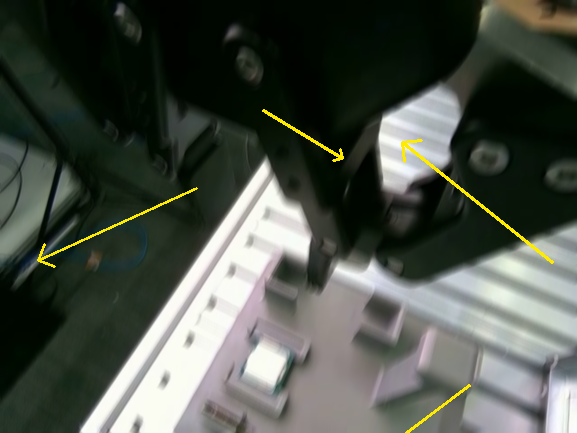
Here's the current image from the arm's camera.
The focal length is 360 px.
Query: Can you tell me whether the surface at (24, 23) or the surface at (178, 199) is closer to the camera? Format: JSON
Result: {"estimate": "surface at (24, 23)"}
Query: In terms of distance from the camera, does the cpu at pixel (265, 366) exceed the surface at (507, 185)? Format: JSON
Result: {"estimate": true}
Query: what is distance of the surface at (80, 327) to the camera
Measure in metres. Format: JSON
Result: {"estimate_m": 1.160}
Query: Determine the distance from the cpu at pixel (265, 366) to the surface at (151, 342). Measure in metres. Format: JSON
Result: {"estimate_m": 0.114}
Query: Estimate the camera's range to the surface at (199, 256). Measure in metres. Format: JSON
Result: {"estimate_m": 0.385}
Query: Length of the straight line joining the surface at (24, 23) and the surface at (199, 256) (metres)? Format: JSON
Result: {"estimate_m": 0.314}
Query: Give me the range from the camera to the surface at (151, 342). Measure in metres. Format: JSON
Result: {"estimate_m": 0.335}
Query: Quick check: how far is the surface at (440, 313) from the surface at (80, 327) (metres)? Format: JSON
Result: {"estimate_m": 1.187}
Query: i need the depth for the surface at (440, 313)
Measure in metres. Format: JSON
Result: {"estimate_m": 0.360}
